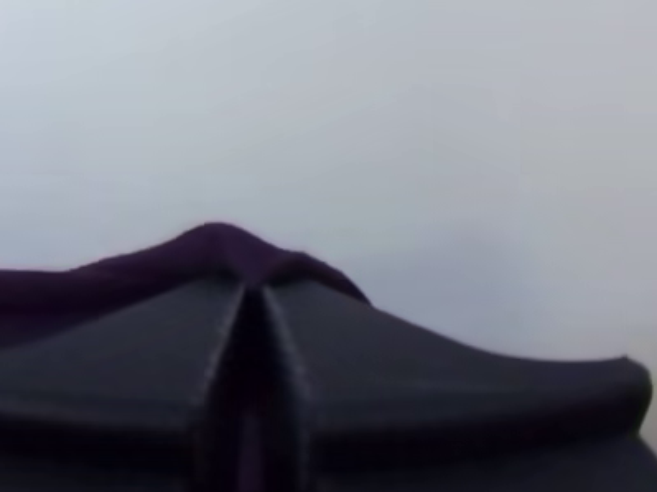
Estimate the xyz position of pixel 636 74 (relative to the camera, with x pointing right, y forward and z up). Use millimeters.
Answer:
(250, 389, 122)

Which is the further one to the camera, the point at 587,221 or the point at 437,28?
the point at 587,221

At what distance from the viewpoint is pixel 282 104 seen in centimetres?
42.9

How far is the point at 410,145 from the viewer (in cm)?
43.2

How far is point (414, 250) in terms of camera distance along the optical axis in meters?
0.469

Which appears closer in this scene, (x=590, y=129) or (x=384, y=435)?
(x=384, y=435)

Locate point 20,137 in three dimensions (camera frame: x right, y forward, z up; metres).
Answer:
(-0.286, 0.465, 0.093)

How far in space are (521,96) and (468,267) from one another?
0.486 feet

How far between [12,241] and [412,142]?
40.3 centimetres

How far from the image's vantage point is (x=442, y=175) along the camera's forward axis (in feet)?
1.442

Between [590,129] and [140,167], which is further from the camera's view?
[140,167]

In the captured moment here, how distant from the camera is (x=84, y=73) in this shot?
17.04 inches

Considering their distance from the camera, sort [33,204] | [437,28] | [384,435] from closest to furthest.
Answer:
[384,435]
[437,28]
[33,204]

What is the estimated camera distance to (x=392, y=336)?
2.51 inches

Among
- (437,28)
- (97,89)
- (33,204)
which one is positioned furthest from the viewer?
(33,204)

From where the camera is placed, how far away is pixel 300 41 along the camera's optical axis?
0.406 metres

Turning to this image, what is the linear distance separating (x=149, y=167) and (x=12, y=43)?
17.4 centimetres

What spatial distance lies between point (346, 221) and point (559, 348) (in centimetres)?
23.7

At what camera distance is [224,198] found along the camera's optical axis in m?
0.468

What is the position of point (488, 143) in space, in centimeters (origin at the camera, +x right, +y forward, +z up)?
(12.5, 42.5, 7.5)

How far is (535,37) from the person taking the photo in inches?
15.22

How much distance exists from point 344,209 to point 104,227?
22.2cm

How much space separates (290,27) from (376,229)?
0.578 ft
